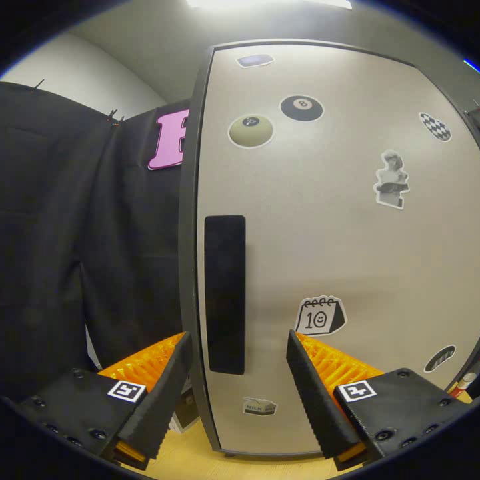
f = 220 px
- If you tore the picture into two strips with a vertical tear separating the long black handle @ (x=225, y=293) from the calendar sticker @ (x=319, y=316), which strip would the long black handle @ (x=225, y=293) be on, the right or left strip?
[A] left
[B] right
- A
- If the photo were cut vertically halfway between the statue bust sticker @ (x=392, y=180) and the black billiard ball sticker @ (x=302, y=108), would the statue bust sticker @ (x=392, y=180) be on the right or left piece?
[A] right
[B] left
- A
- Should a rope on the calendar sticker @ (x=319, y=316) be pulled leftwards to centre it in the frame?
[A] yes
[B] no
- A
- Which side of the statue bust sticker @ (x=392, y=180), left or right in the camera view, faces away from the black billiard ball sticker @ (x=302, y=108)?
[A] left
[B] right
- B
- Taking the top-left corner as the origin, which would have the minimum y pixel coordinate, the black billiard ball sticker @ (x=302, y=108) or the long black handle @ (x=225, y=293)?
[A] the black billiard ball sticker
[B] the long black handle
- A
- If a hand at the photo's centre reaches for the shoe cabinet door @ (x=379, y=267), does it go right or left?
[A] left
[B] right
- B
